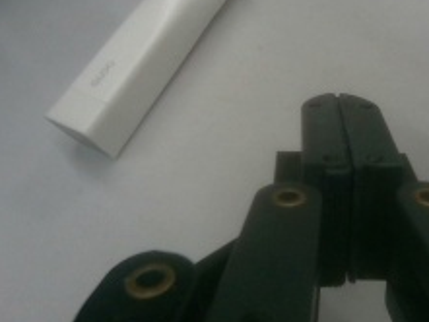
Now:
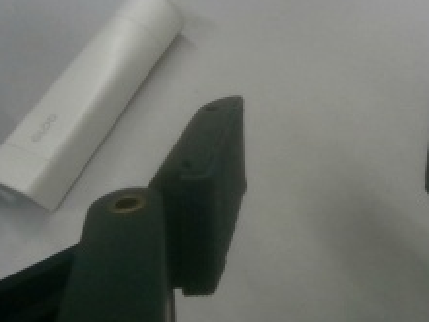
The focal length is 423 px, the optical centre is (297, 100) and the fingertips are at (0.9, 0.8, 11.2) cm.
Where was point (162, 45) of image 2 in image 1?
out of view
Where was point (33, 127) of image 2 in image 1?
[94, 72]
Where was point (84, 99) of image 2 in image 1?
[146, 47]
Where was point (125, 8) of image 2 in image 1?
out of view
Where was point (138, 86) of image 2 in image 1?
[196, 39]
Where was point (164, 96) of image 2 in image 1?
[221, 50]
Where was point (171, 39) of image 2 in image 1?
out of view
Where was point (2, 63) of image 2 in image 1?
[63, 11]
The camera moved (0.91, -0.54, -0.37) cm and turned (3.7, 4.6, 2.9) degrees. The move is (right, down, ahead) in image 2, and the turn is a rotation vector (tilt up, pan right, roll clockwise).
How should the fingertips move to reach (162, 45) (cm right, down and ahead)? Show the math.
In image 1: out of view, so can't triangulate
Estimated depth ~ 17.0 cm
Right of the camera = (x - centre x) * depth / focal length = (162 - 297) * 17.0 / 423 = -5.4 cm
Down from the camera = (y - centre y) * depth / focal length = (45 - 100) * 17.0 / 423 = -2.2 cm
Offset = (right, down, depth) - fingertips = (-5.4, -2.2, 17.0) - (0.9, 0.8, 11.2) = (-6.3, -3.0, 5.8) cm
Between the fingers? no
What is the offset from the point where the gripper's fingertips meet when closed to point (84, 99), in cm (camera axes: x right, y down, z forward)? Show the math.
In image 1: (146, 47)
Lens distortion: small
With the camera's turn undone = (146, 47) rotated by (-3.7, -4.6, -2.9) degrees = (106, 82)
Disparity in x = 106 - 84 = 22 px
Pixels from centre = 106 - 297 = -191 px
Depth = (focal length * move right - pixels from centre * move ahead) / disparity = (423 * 0.91 - (-191) * (-0.37)) / 22 = (384.93 - 70.67) / 22 = 314.26 / 22 = 14.3 cm
Right of the camera = (x - centre x) * depth / focal length = (84 - 297) * 14.3 / 423 = -7.2 cm
Down from the camera = (y - centre y) * depth / focal length = (99 - 100) * 14.3 / 423 = 0.0 cm
Offset = (right, down, depth) - fingertips = (-7.2, 0.0, 14.3) - (0.9, 0.8, 11.2) = (-8.1, -0.8, 3.1) cm
Between the fingers? no
